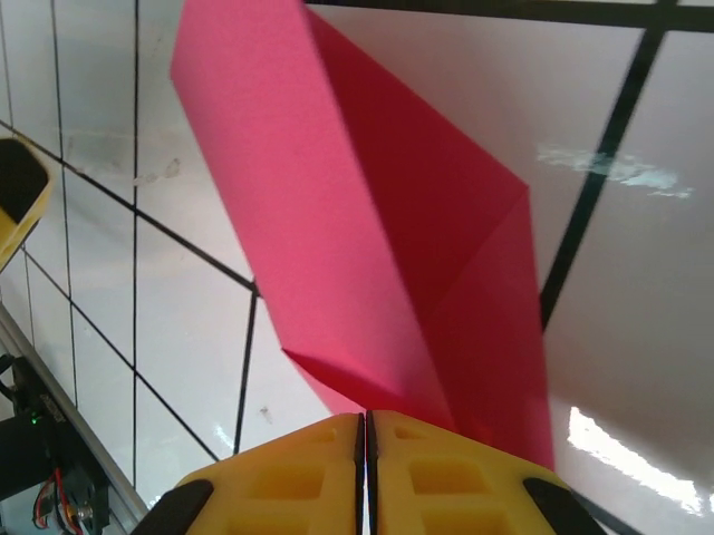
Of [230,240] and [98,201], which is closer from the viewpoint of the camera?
[230,240]

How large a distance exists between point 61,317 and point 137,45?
0.787 feet

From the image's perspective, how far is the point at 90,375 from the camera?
320 mm

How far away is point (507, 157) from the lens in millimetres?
100

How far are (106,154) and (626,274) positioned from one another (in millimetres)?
248

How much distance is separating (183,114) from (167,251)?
66 millimetres

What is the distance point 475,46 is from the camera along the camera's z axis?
3.93 inches

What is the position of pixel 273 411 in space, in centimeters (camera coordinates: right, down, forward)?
(-3.3, 5.6, 17.7)

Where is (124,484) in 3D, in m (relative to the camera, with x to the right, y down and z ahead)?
(-0.169, 0.155, 0.318)

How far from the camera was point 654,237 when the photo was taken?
3.33 inches

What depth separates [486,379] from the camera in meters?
0.10

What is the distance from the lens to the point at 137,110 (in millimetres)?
206

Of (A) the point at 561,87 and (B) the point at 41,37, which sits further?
(B) the point at 41,37

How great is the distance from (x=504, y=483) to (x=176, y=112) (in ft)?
0.60

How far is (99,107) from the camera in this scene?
23.1 cm

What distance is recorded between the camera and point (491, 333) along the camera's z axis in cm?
9.9

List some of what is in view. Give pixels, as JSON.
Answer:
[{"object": "creased paper", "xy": [335, 223]}]

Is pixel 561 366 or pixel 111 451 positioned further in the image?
pixel 111 451
